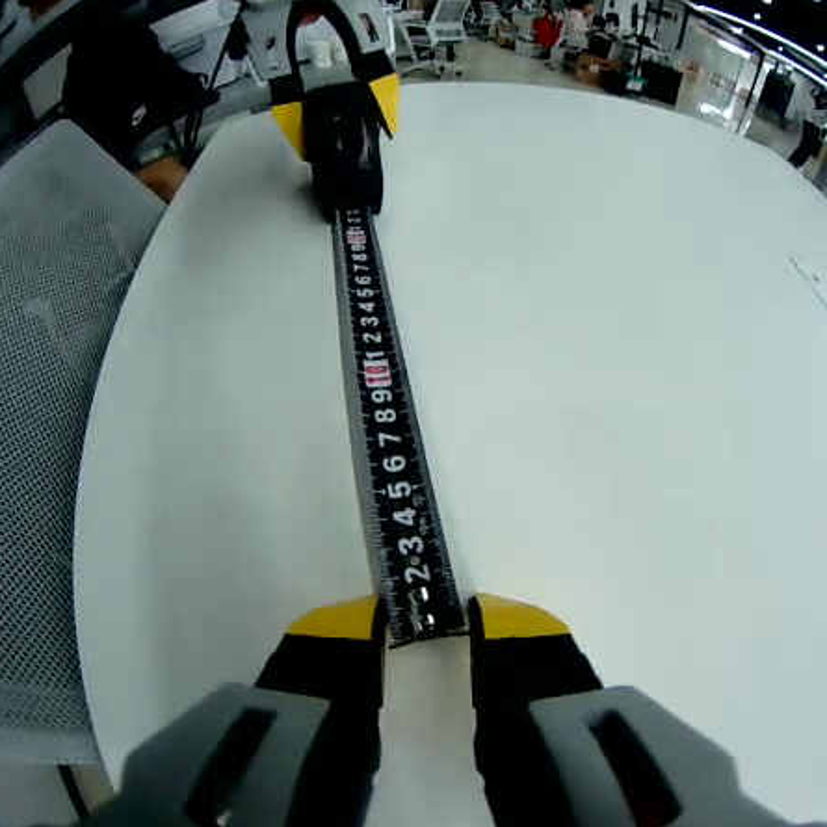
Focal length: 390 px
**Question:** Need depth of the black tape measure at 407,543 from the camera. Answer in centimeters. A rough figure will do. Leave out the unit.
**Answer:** 13

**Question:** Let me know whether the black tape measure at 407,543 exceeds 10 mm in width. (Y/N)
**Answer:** Y.

